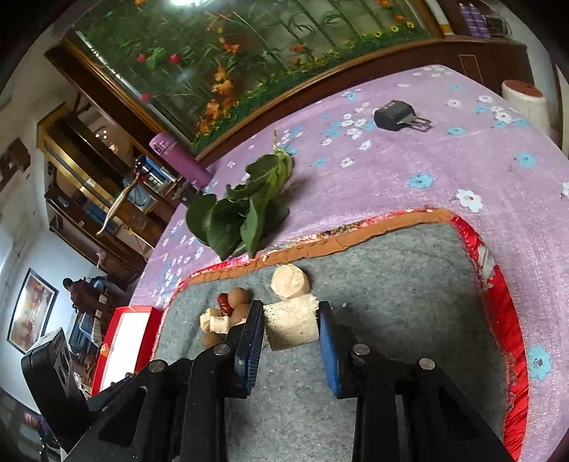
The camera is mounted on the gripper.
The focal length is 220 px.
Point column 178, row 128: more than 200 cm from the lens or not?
No.
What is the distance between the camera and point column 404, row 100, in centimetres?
About 25.9 cm from the camera.
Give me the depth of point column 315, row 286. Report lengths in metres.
Somewhere near 0.179 m.
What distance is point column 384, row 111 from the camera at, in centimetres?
The depth is 23.0 cm.
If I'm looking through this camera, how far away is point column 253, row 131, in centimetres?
About 117.8 cm from the camera.
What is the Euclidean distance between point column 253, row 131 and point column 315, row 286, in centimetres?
About 128.2 cm apart.
